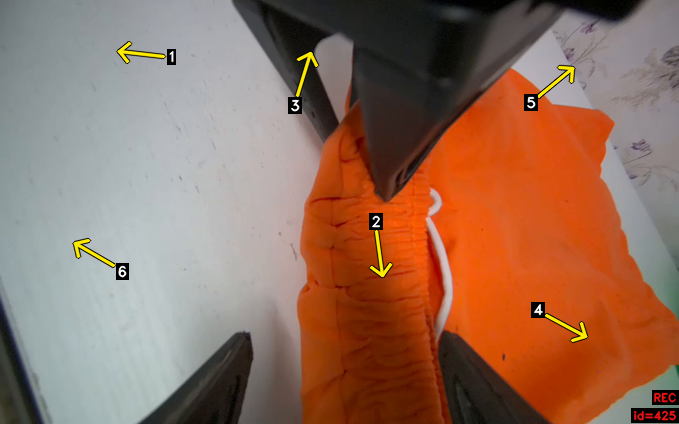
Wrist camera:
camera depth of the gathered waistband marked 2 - 4 inches
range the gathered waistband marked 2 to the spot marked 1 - 7 inches
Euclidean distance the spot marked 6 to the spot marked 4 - 15 inches
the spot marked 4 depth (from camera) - 8 inches
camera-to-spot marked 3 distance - 3 inches
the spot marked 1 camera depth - 5 inches
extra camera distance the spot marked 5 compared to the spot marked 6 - 13 inches
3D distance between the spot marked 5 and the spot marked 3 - 23 inches
